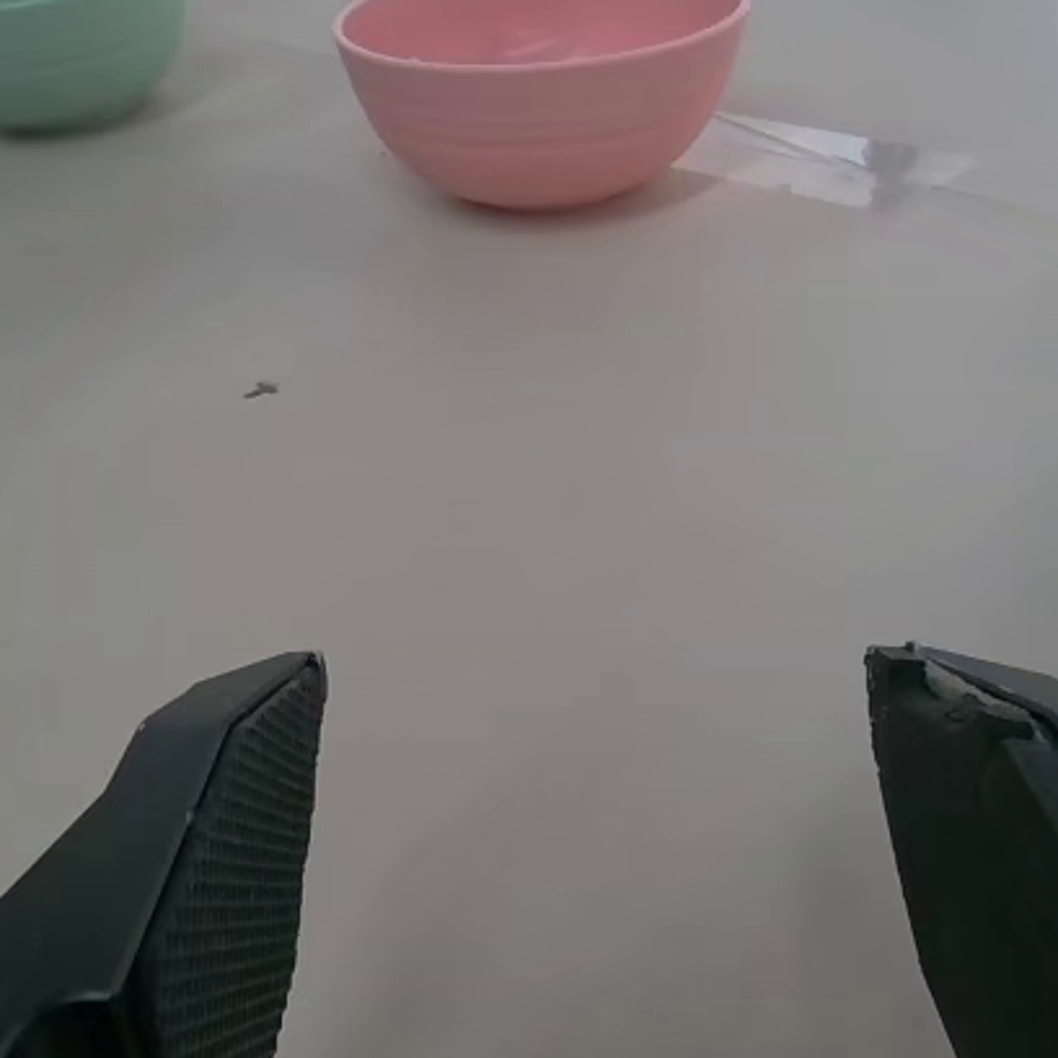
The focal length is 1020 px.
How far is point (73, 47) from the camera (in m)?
0.39
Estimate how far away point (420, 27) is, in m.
0.35
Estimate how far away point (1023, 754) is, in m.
0.07
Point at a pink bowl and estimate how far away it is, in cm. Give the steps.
Pixel: (469, 97)
Edge pixels: (360, 98), (727, 70)
Span in the image = sqrt((727 - 360)^2 + (98 - 70)^2) = 368 px
Real span: about 11.0 cm
Distance from the camera = focal length * real span / span in the image = 1020 * 11.0 / 368 = 30.5 cm
